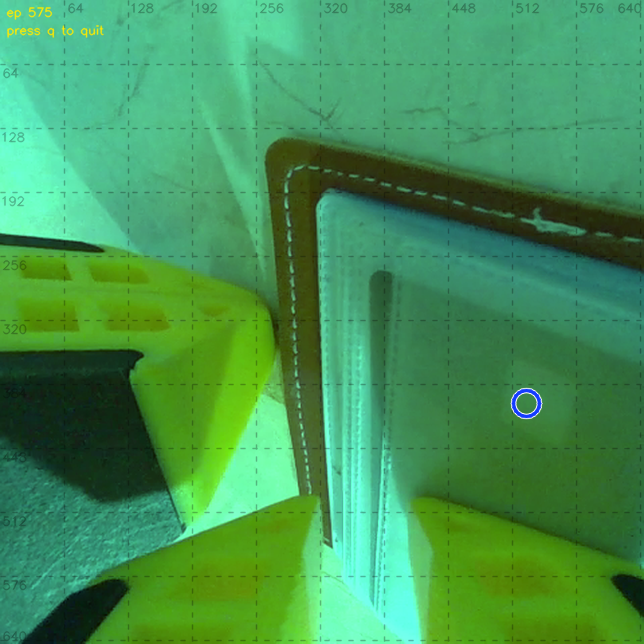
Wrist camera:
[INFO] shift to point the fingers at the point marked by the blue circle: 0.8 inches right, 1.3 inches up
